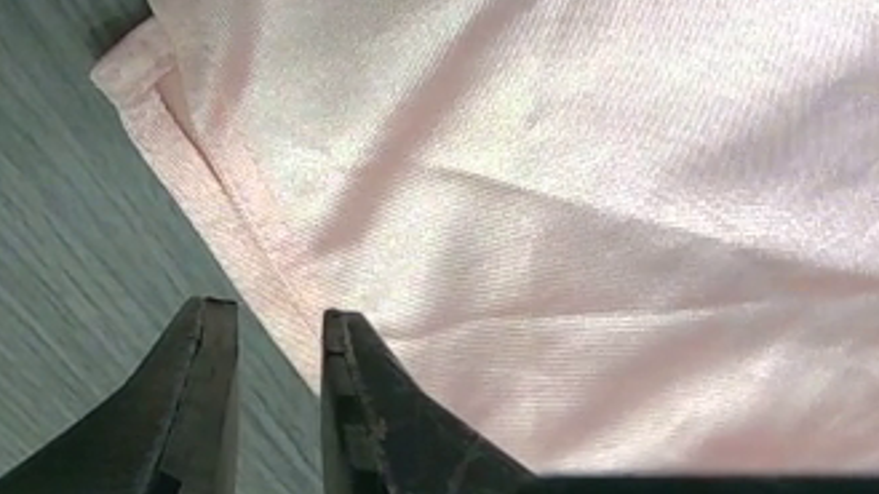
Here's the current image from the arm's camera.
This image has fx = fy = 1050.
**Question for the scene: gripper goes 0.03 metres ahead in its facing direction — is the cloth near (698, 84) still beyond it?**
Yes.

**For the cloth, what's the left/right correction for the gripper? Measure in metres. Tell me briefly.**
0.078 metres to the right.

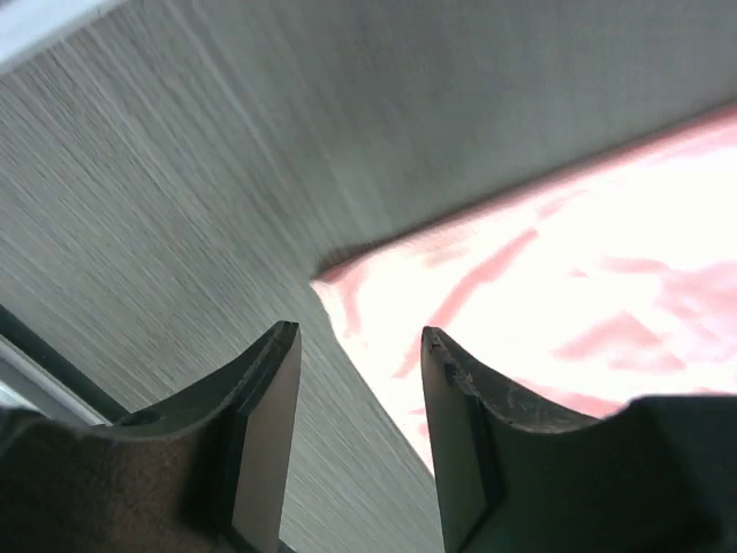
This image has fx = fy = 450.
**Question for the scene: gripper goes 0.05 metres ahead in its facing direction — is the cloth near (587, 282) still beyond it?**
No.

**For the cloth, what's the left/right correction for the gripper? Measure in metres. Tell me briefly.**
0.096 metres to the right.

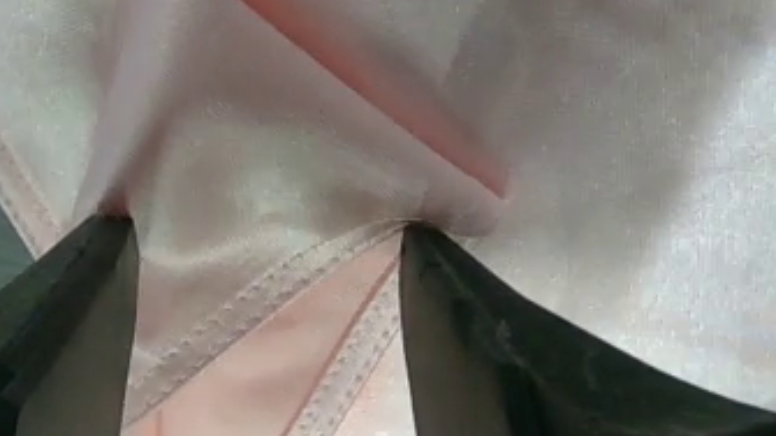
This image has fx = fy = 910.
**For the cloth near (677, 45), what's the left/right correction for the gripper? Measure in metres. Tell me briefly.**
0.057 metres to the right.

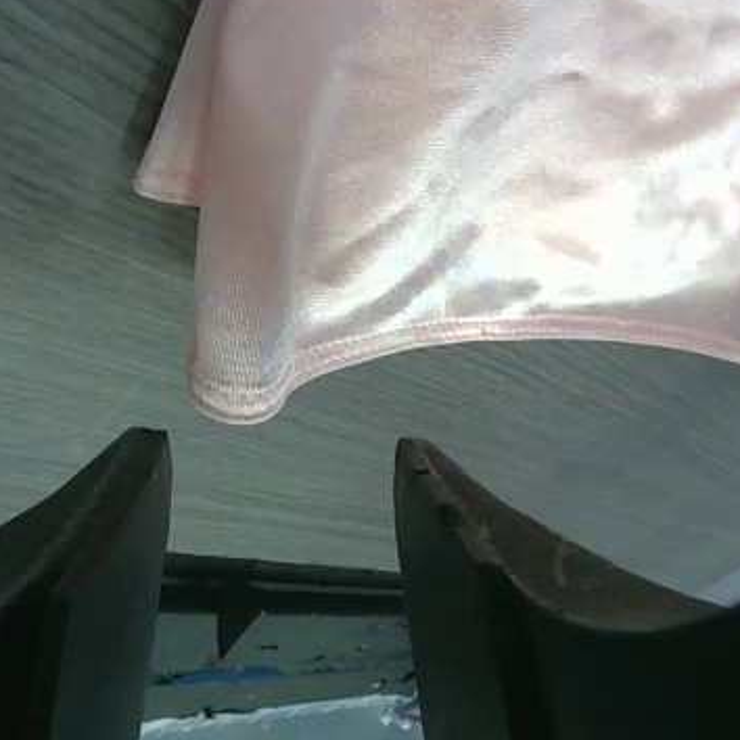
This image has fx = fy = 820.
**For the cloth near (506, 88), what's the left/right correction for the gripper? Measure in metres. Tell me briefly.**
0.046 metres to the right.

